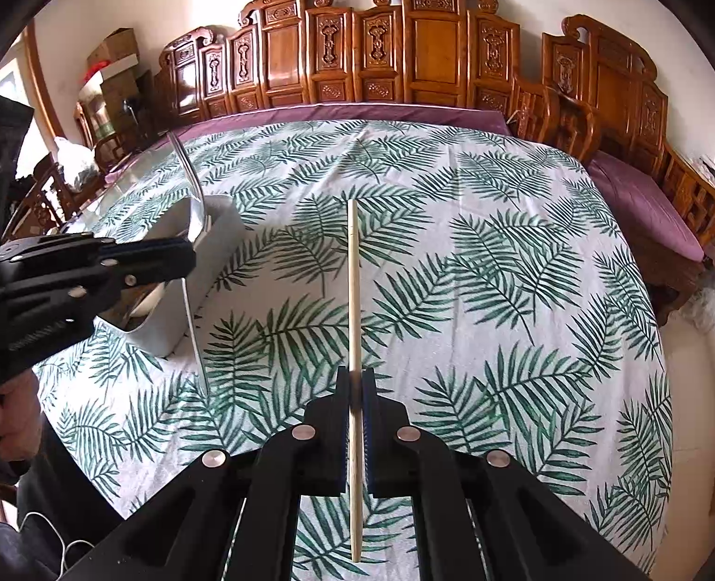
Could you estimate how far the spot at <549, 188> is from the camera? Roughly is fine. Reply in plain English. 385 mm, roughly.
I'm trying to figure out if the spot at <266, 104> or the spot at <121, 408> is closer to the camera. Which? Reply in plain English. The spot at <121, 408>, it seems.
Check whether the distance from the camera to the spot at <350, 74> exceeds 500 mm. Yes
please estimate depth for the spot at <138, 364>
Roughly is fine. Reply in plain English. I'd estimate 244 mm.
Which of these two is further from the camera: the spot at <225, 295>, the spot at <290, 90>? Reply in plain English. It would be the spot at <290, 90>.
